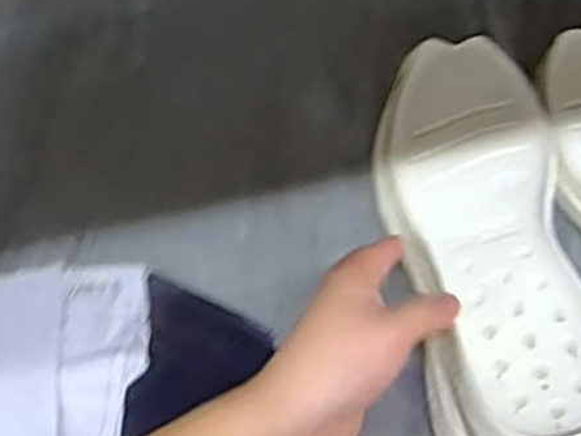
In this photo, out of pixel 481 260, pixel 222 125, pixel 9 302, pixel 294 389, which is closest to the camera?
pixel 294 389

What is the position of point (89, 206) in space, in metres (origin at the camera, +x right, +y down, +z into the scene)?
(-0.135, -0.007, 0.562)

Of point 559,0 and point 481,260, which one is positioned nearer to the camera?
point 481,260

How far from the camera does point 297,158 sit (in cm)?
56.6

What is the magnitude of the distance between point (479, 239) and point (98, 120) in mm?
292

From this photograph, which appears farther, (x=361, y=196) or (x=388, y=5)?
(x=388, y=5)

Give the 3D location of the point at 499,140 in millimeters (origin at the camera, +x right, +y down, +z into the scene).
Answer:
(143, -54, 528)

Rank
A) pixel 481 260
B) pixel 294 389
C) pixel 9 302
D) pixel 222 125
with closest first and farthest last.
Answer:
1. pixel 294 389
2. pixel 481 260
3. pixel 9 302
4. pixel 222 125

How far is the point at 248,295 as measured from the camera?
0.515 m

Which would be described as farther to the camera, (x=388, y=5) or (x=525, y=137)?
(x=388, y=5)

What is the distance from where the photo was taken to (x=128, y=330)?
0.507 m

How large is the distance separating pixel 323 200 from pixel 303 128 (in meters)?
0.065

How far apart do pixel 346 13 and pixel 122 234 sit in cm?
24.8

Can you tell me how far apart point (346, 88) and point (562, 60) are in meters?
0.161

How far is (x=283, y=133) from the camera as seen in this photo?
0.578m

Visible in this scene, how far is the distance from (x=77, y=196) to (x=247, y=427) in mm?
277

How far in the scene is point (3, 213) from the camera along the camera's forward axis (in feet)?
1.854

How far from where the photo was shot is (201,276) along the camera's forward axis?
527mm

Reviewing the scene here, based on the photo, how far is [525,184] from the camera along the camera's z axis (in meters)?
0.503

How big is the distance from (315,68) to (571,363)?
0.301 m

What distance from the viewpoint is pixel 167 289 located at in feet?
1.715

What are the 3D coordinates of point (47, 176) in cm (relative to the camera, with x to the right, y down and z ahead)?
(-16.7, -2.8, 57.8)

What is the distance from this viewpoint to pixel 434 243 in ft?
1.617
